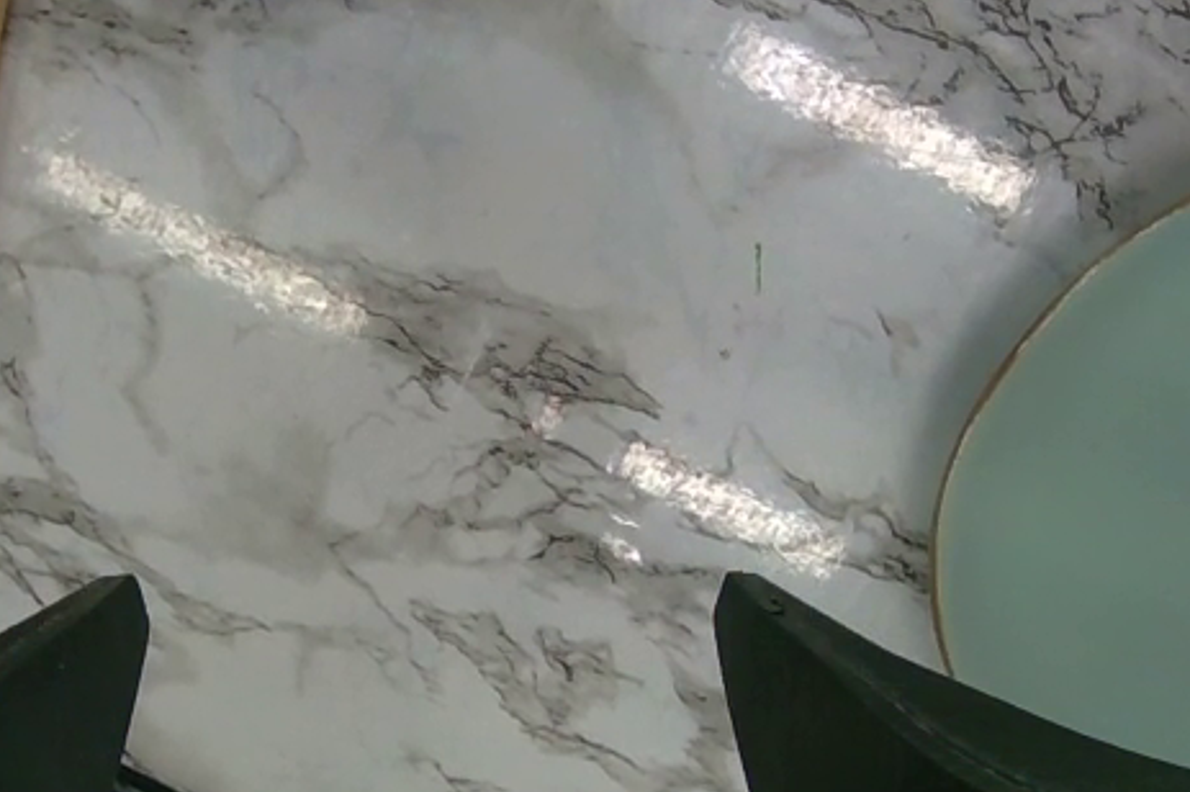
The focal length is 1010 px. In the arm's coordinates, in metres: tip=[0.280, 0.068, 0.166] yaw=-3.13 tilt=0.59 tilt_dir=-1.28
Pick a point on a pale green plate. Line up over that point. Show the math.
Pale green plate: pixel (1109, 525)
Going straight down, the gripper lands at: (541, 377)
Gap right in the image ~ 0.154 m
Gap up in the image ~ -0.034 m
Image right, in the arm's axes = (cos(yaw), sin(yaw)) = (cos(-3.13), sin(-3.13)) = (-1.000, -0.012)
Image up, in the arm's axes = (-sin(yaw), cos(yaw)) = (0.012, -1.000)
Move = gap right * image right + gap up * image up = 0.154 * (-1.000, -0.012) + (-0.034) * (0.012, -1.000) = (-0.154, 0.032) m
Target = tip + move = (0.280, 0.068) + (-0.154, 0.032) = (0.126, 0.100) m
Length of the move = sqrt((-0.154)**2 + 0.032**2) = 0.157 m
Lined up before moving (within 0.02 m)? 0.157 >= 0.02, so no
